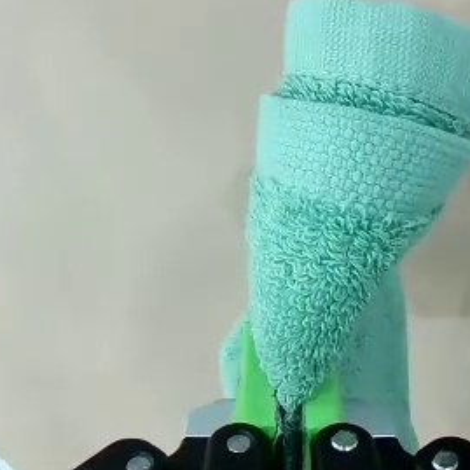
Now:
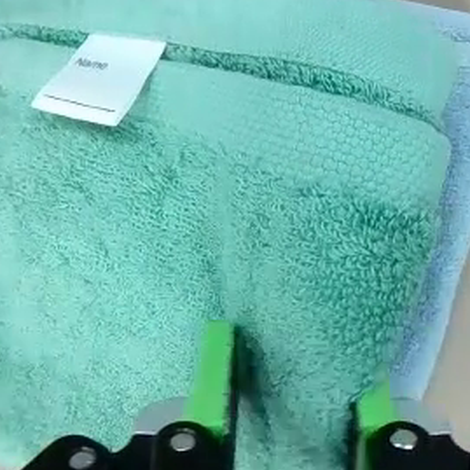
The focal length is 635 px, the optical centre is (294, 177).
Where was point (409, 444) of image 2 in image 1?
on the gripper
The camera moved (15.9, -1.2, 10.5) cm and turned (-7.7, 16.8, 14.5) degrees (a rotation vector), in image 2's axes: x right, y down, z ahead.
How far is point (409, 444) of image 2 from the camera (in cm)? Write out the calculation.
In image 1: it moves with the camera, so can't triangulate
Depth ≈ 10.2 cm
